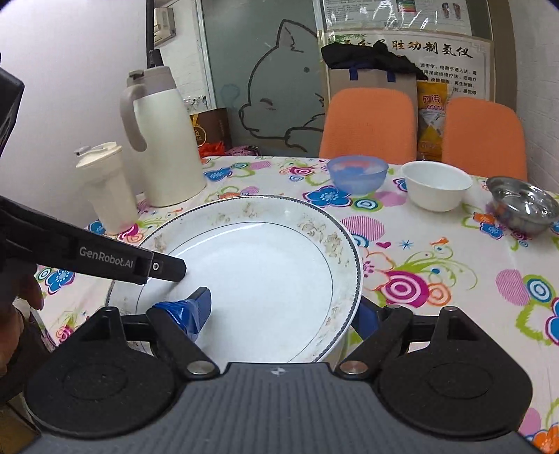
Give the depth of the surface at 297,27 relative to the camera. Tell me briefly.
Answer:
The depth is 1.160 m.
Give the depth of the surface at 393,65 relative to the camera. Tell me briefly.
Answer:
The depth is 0.902 m.
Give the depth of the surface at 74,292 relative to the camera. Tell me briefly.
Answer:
The depth is 0.263 m.
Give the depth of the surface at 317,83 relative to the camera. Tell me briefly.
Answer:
The depth is 1.330 m.
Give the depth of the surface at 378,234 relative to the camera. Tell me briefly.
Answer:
The depth is 0.305 m.
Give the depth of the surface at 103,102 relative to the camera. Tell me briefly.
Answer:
The depth is 0.498 m.
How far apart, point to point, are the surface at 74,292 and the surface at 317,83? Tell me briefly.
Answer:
Roughly 1.492 m.
